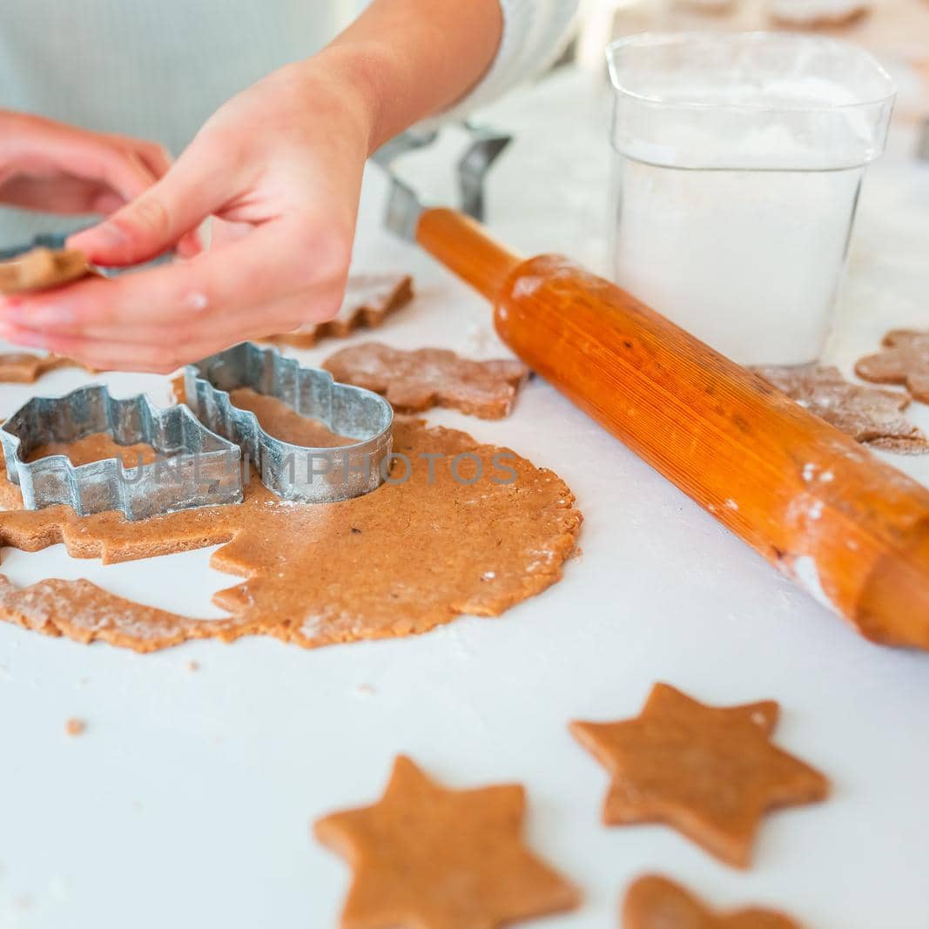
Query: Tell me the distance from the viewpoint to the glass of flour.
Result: Its depth is about 0.516 m.
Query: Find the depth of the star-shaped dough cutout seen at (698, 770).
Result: Maybe 0.358 m.
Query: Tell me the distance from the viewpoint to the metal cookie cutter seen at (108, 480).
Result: Roughly 0.454 m.
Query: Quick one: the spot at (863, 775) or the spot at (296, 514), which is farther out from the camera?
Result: Farther: the spot at (296, 514)
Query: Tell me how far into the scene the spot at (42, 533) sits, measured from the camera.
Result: It's 0.450 m away.
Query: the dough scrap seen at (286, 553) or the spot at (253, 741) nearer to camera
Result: The spot at (253, 741), I think.
